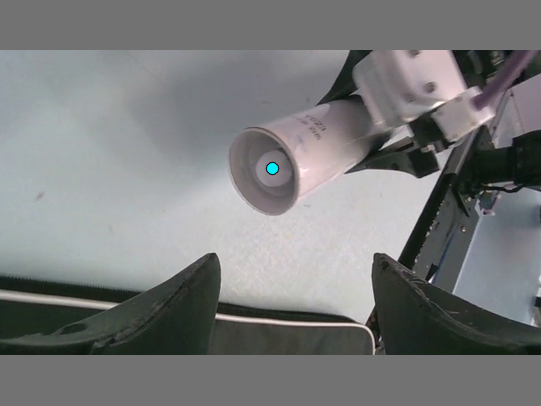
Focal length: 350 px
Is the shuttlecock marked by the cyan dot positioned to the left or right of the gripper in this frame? Left.
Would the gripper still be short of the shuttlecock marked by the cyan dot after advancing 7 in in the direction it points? No.
